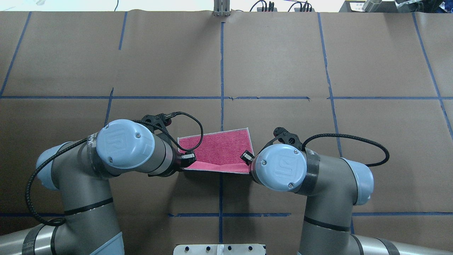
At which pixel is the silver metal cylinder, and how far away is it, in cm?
(370, 6), 107.8 cm
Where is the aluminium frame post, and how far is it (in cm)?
(221, 7), 99.0 cm
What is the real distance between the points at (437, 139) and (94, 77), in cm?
124.5
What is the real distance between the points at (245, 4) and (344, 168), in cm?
103.1
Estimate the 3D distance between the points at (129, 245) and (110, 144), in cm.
48.3
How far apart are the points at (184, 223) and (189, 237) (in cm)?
4.2
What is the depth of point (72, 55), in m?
0.955
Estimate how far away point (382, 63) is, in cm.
95.4
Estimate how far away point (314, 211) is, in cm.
41.3
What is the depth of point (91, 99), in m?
0.892
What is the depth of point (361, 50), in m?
0.980
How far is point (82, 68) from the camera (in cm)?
93.5
